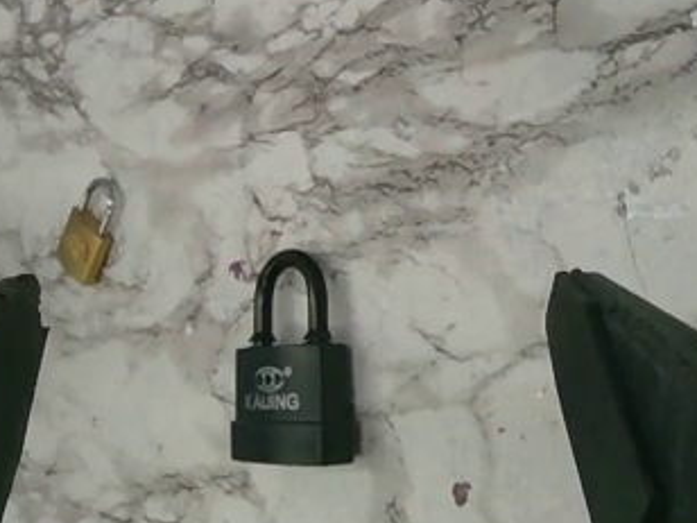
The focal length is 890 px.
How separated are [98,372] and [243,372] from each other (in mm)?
151

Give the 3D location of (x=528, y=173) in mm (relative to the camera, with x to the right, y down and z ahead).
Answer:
(65, -32, 320)

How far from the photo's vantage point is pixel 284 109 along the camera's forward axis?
40.6cm

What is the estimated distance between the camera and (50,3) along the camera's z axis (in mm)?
553

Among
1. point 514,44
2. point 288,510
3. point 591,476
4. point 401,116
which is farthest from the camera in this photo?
point 288,510

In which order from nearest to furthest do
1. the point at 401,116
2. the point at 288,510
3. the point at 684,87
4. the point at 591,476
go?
the point at 591,476, the point at 684,87, the point at 401,116, the point at 288,510

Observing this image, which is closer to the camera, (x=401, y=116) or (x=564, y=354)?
(x=564, y=354)

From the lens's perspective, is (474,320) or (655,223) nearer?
(655,223)

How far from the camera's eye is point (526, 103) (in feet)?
1.052

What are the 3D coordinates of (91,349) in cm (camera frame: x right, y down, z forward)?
(-14.5, 4.9, 50.7)

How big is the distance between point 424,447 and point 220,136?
0.183 m

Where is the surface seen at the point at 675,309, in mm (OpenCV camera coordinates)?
(103, 15, 284)

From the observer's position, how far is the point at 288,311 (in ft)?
1.314

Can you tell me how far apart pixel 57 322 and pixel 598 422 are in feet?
1.489

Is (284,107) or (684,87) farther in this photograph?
(284,107)

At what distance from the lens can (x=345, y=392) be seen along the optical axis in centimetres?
36.6

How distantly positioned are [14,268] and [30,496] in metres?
0.141

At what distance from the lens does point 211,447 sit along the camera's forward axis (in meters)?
0.434

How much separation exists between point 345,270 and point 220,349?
8.9cm

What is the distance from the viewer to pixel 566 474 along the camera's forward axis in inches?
12.19

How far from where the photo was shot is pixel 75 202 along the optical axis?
52.4 centimetres

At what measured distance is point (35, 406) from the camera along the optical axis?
544 mm

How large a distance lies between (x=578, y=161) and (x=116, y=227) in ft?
0.920
